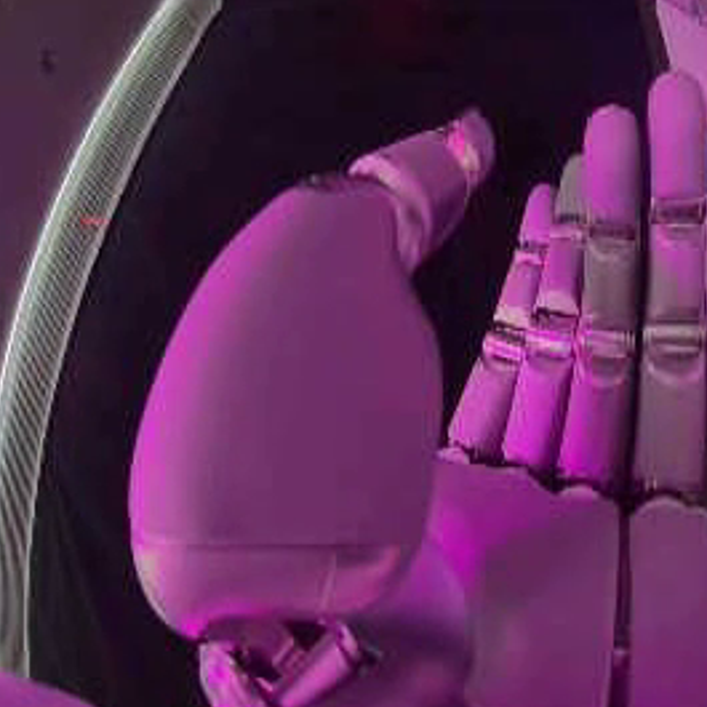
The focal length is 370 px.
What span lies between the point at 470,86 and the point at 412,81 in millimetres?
159

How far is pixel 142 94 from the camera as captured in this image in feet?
3.934

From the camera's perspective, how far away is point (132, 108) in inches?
46.40

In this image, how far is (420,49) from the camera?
0.787 m

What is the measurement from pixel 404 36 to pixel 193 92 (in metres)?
0.873

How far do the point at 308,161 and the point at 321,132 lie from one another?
76 millimetres

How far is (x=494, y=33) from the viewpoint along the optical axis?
68.2 cm

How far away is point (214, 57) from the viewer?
1196 mm

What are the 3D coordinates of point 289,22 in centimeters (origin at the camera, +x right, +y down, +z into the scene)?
(-27.2, -90.5, 103.9)

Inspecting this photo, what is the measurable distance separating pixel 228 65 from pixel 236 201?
0.554 meters

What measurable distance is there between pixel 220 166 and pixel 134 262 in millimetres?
401

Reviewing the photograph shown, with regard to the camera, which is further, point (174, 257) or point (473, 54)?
point (174, 257)

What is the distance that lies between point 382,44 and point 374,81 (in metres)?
0.117

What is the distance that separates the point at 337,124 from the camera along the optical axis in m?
0.859

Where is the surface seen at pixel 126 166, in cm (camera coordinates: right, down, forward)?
(-90.7, -51.3, 118.9)

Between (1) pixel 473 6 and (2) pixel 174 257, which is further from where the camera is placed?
(2) pixel 174 257

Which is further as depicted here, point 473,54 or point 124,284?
point 124,284

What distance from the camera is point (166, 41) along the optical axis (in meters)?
1.235

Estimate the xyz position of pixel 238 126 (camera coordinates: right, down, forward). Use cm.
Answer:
(-38.6, -54.9, 102.6)

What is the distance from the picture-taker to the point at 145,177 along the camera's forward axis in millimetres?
1188

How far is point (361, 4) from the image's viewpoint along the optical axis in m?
0.911
